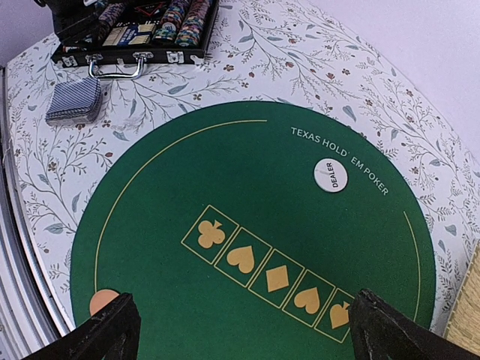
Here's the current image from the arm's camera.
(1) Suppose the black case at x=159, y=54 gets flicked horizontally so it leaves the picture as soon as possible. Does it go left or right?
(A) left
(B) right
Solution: (A)
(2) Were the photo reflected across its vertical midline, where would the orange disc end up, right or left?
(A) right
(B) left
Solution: (A)
